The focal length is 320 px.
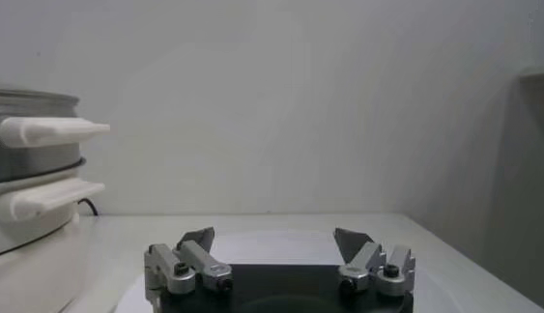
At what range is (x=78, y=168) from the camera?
0.327 metres

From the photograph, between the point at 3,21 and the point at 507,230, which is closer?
the point at 3,21

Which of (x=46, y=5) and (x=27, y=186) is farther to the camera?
(x=46, y=5)

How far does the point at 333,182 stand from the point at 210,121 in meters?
0.275

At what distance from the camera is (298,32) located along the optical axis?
0.604 m

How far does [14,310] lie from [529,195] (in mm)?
846

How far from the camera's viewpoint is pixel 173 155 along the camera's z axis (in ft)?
2.055

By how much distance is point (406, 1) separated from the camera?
0.603m

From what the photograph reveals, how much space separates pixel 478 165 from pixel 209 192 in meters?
0.547

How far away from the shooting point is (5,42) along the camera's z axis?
1.936 feet

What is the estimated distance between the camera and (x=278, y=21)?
600 mm

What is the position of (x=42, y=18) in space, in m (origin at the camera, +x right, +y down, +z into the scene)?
(-0.439, -0.264, 0.587)

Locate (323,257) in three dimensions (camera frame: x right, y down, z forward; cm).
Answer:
(6.9, 13.8, 43.4)

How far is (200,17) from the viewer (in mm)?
595

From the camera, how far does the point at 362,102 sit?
625mm

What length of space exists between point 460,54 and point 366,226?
1.236 feet

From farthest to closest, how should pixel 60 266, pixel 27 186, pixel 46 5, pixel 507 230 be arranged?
1. pixel 507 230
2. pixel 46 5
3. pixel 60 266
4. pixel 27 186

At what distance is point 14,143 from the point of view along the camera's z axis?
23.9 centimetres

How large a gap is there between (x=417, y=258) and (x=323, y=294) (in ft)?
1.215

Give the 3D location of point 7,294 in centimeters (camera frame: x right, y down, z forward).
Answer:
(-22.1, 11.5, 25.2)

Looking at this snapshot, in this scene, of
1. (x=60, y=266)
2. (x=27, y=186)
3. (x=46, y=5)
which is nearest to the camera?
(x=27, y=186)

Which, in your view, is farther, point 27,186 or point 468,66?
point 468,66

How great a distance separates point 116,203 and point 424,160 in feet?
2.071
